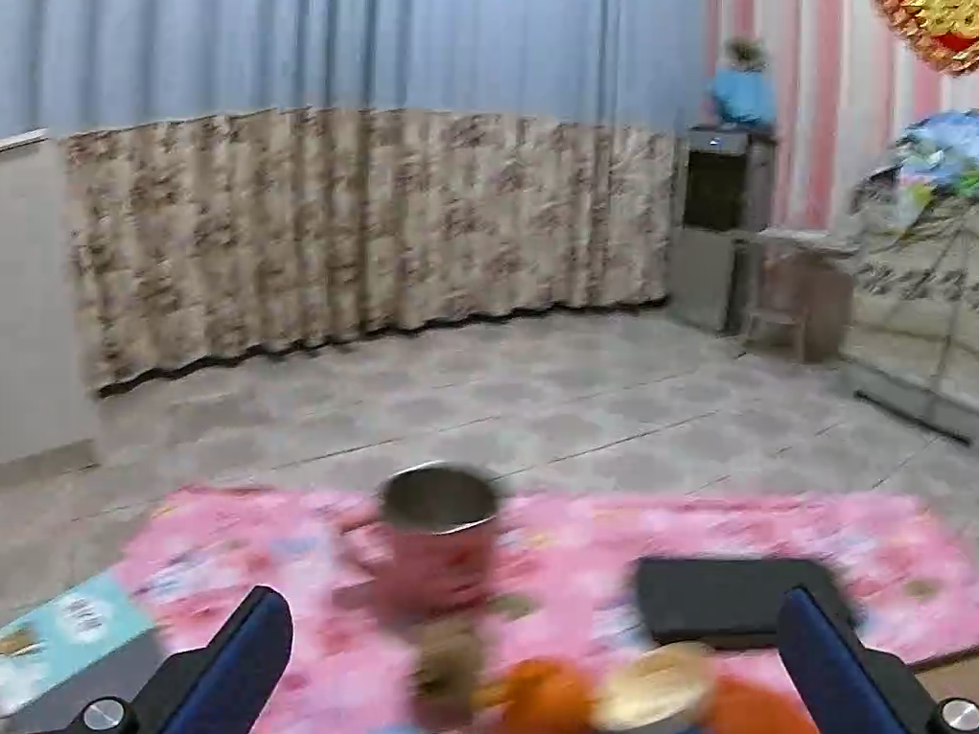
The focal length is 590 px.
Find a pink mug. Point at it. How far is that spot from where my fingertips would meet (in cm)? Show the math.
Where the fingertips would meet: pixel (529, 580), depth: about 13.1 cm
Pink mug: pixel (411, 575), depth: about 33.3 cm
Forward = object depth - fingertip depth = 33.3 - 13.1 = 20.2 cm
Right of the fingertips: about -6.9 cm
Down from the fingertips: about 5.2 cm
Total distance = sqrt(forward^2 + right^2 + down^2) = sqrt(20.2^2 + (-6.9)^2 + 5.2^2) = 22.0 cm
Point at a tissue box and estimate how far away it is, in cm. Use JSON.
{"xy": [86, 644], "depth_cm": 23.1}
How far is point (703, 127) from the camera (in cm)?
257.9
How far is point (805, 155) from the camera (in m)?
2.45
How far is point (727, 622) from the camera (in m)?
0.34
